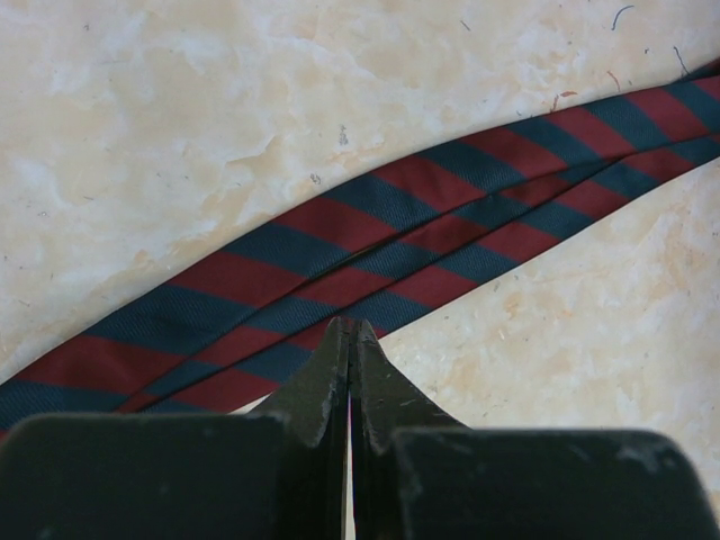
<question>How much distance separates the camera from the spot at <107, 144>? No need to be exact.</question>
<answer>about 21cm</answer>
<question>How far is the spot at <107, 224> from me, looking through this camera? No need to be exact.</question>
<answer>about 21cm</answer>
<question>Which one is deeper in the image, the spot at <74, 359> or the spot at <511, 334>?</question>
<answer>the spot at <511, 334></answer>
<question>The spot at <639, 416> and the spot at <249, 297>: which of them is farther from the lens?</question>
<answer>the spot at <639, 416></answer>
<question>What distance is the spot at <480, 140> from the camera at? No need to be exact.</question>
<answer>about 26cm</answer>
<question>I need the actual distance from the spot at <107, 144> to the spot at <107, 224>, not the on-screen one. No need to be exact.</question>
<answer>about 3cm</answer>
